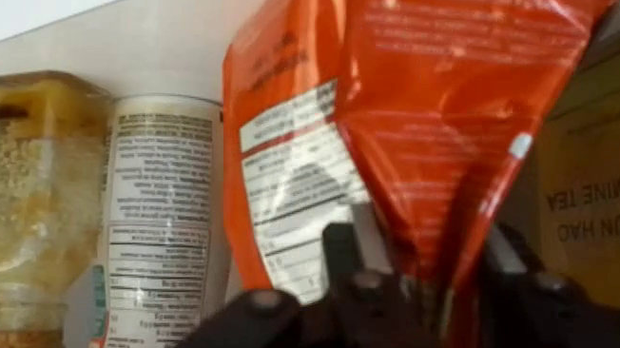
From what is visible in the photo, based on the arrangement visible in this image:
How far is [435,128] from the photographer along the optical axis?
0.510 ft

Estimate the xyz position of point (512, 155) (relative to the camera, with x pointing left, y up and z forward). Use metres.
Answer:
(-0.044, 0.004, 0.153)

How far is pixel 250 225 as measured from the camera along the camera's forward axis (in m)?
0.179

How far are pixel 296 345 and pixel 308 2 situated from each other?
0.080m

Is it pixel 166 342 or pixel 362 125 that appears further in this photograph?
pixel 166 342

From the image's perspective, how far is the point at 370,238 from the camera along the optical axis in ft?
0.490

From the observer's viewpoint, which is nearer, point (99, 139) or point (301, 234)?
point (301, 234)

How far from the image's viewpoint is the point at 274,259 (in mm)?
175

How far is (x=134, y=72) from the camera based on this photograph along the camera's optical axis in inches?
10.73

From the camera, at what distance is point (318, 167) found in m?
0.165

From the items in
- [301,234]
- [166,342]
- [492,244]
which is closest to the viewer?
[492,244]

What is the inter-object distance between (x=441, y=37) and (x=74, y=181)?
0.599 feet

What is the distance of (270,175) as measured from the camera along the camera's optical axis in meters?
0.173

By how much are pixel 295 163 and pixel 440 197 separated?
0.035 metres

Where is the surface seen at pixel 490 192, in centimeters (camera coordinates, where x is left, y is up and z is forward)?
(-3.9, -0.4, 15.3)

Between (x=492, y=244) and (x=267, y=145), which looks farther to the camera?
(x=267, y=145)

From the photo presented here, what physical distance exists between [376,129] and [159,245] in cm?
15.6

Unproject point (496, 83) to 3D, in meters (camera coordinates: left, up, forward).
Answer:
(-0.040, 0.020, 0.153)

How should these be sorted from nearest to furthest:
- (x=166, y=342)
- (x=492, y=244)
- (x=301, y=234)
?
(x=492, y=244), (x=301, y=234), (x=166, y=342)

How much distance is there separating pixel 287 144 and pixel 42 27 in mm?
117

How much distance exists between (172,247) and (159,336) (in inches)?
1.42

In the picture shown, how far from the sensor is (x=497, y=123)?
155 mm

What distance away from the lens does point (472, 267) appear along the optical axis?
15.2 centimetres
